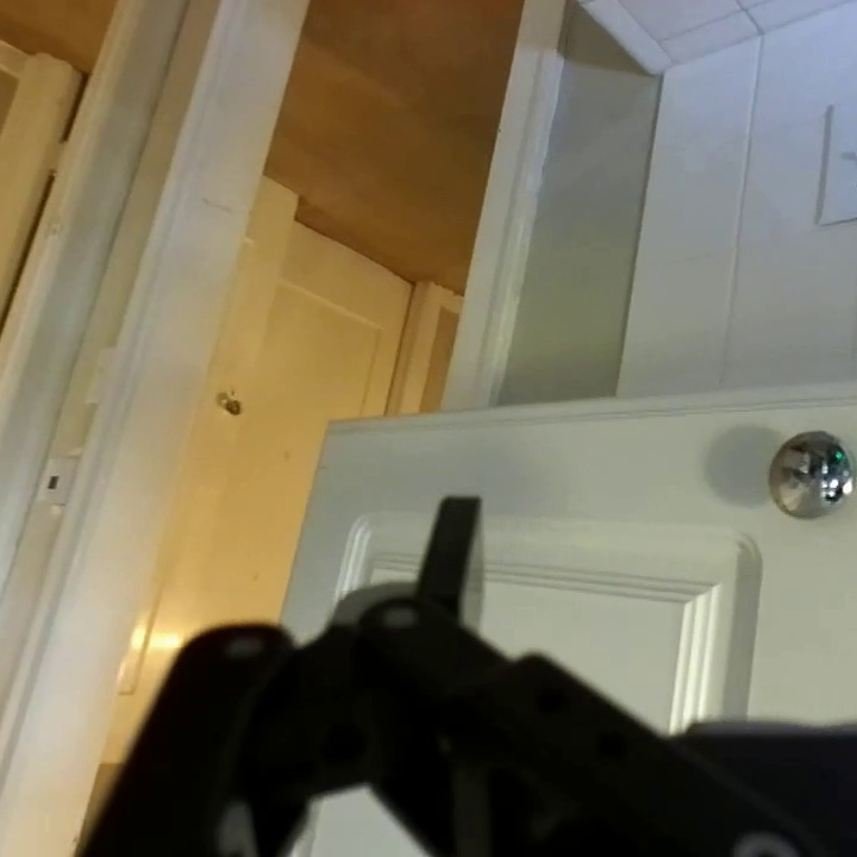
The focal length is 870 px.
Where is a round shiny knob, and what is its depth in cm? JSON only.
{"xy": [813, 473], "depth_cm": 28.9}
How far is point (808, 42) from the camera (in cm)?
76.8
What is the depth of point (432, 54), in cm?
228.3
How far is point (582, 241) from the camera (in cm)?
89.0
